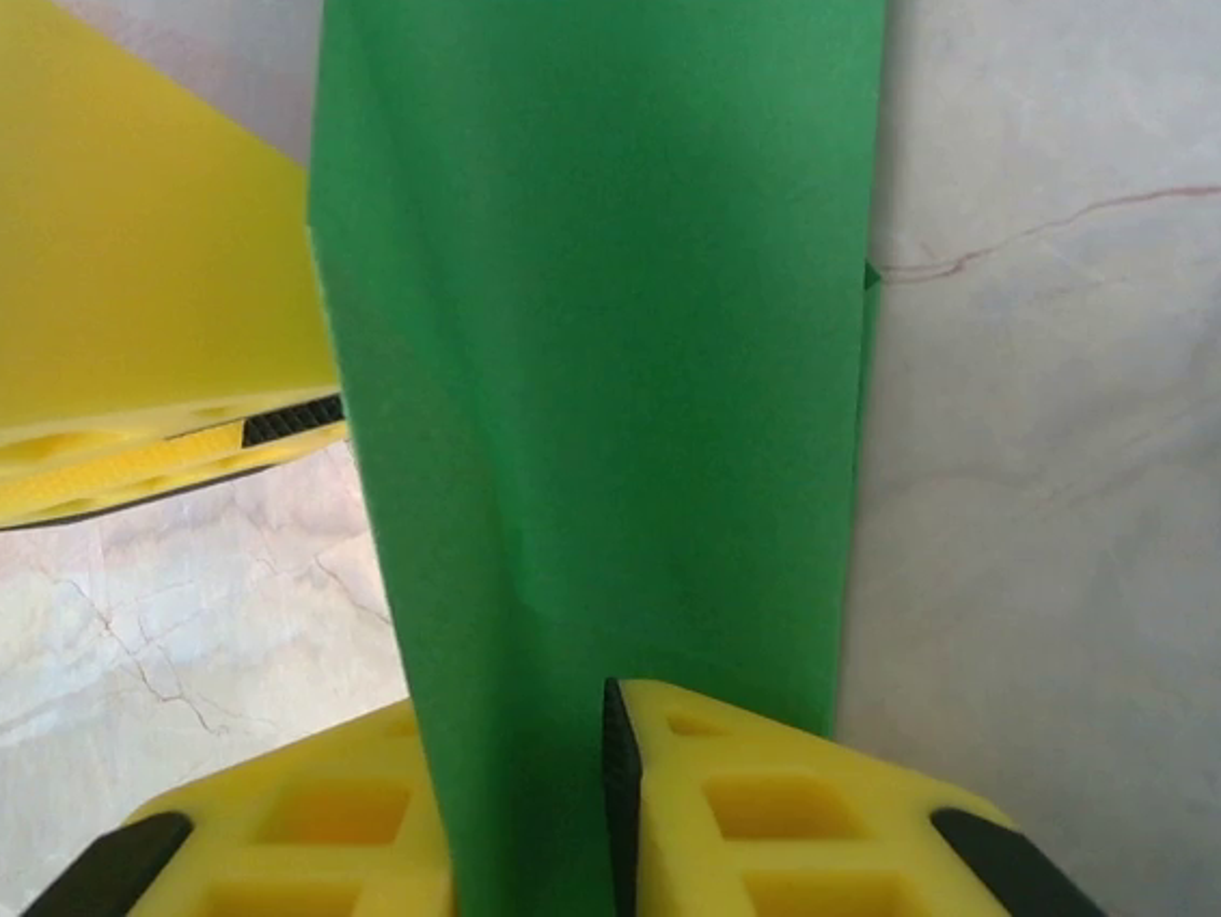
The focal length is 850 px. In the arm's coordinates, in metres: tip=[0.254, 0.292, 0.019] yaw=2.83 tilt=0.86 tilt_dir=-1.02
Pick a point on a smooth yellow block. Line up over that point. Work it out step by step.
Smooth yellow block: at (57, 249)
Spot straight below the gripper: (555, 721)
Offset right in the picture ≈ -0.002 m
Offset up in the picture ≈ 0.045 m
Picture right, in the arm's axes = (cos(yaw), sin(yaw)) = (cos(2.83), sin(2.83)) = (-0.952, 0.307)
Picture up, in the arm's axes = (-sin(yaw), cos(yaw)) = (-0.307, -0.952)
Move = offset right × picture right + offset up × picture up = -0.002 × (-0.952, 0.307) + 0.045 × (-0.307, -0.952) = (-0.012, -0.043) m
Target = tip + move = (0.254, 0.292) + (-0.012, -0.043) = (0.242, 0.249) m
Distance to move = √((-0.012)² + (-0.043)²) = 0.045 m
Lined up to begin with (within 0.02 m)? 0.045 ≥ 0.02, so no
